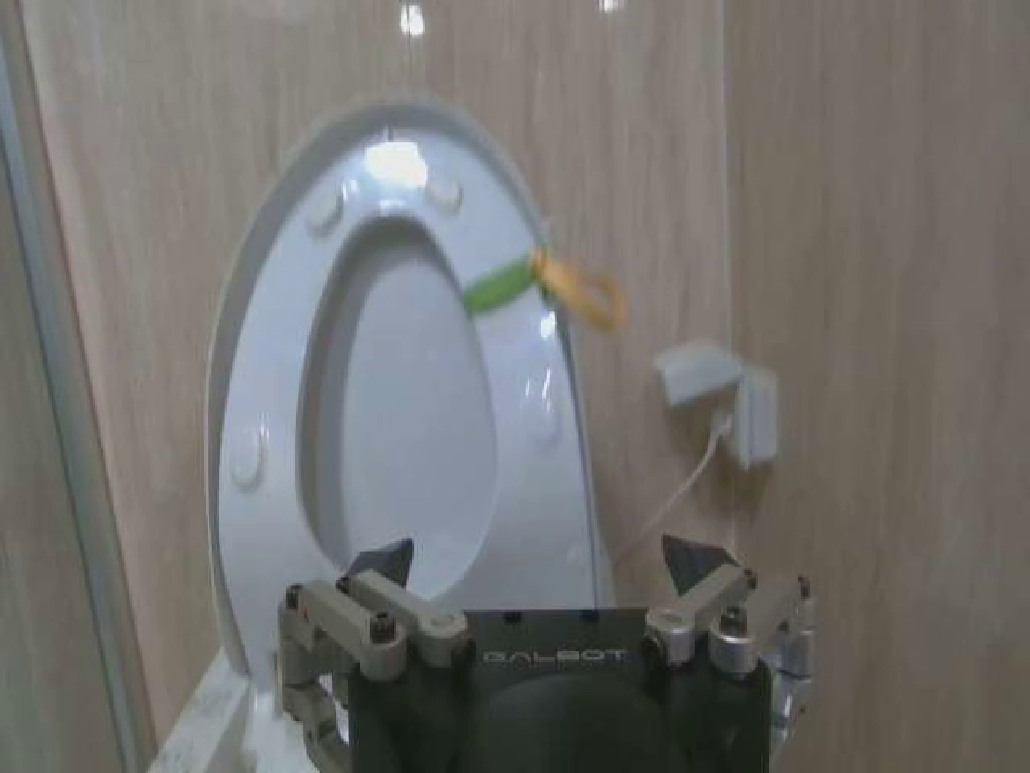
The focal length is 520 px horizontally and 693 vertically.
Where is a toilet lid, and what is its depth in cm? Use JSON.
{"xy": [377, 417], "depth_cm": 58.8}
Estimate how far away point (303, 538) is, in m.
0.516
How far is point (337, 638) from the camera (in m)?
0.138
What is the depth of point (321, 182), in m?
0.571
